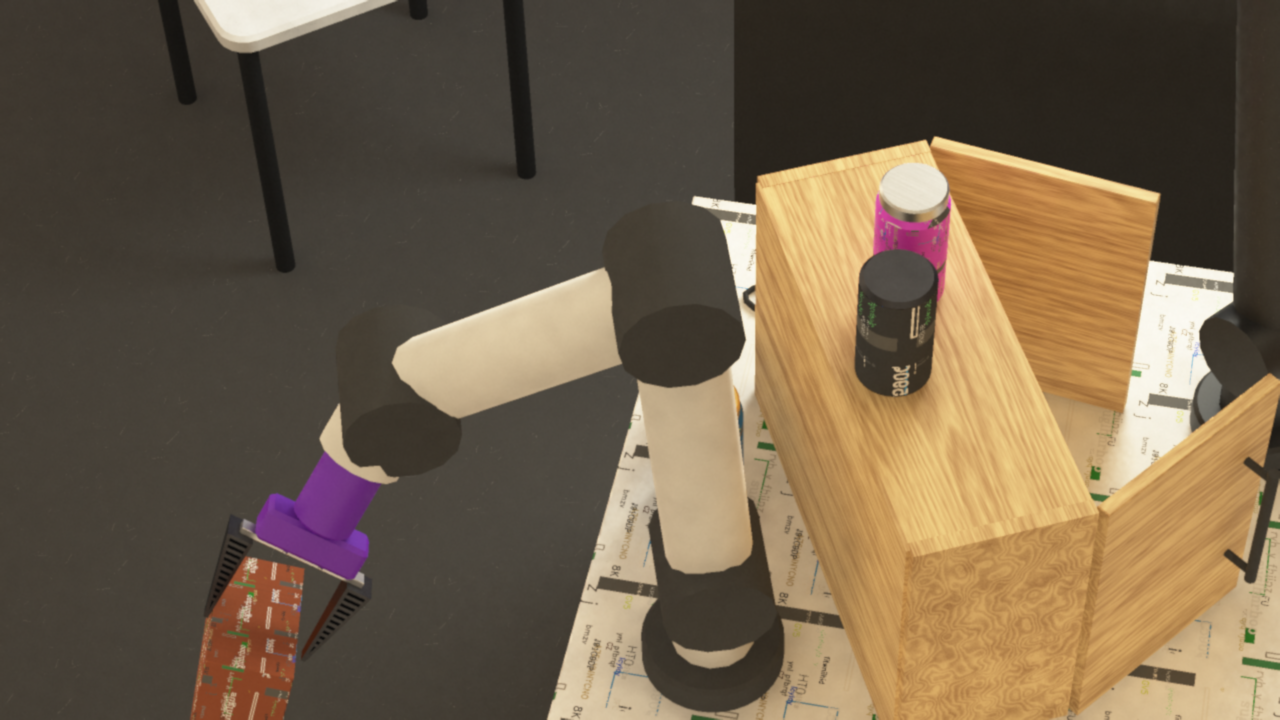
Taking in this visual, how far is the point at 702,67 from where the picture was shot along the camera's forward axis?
4.393 m

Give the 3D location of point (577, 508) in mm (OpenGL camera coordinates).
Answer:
(-83, -196, -3870)

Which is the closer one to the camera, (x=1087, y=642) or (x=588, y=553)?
(x=1087, y=642)

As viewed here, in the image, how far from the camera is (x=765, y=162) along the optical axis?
3390 mm

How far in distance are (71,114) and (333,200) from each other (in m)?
0.444

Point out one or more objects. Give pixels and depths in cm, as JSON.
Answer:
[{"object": "can", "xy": [895, 322], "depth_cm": 240.9}]

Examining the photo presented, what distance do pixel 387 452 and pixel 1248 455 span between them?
74.3 centimetres

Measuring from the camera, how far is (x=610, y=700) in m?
2.659

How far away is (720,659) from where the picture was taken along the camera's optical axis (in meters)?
2.628

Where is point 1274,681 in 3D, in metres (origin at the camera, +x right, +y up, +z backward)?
(0.575, -0.291, -2.654)

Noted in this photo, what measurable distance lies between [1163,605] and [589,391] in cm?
149.3

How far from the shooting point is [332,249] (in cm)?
417.7

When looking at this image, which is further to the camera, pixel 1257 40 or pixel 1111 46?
pixel 1111 46

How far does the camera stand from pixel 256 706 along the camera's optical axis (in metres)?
2.494

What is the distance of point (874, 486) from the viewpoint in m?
2.447

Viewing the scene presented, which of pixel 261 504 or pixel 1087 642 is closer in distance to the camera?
pixel 1087 642

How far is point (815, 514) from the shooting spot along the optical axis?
2.718 m

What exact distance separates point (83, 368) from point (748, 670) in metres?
1.678
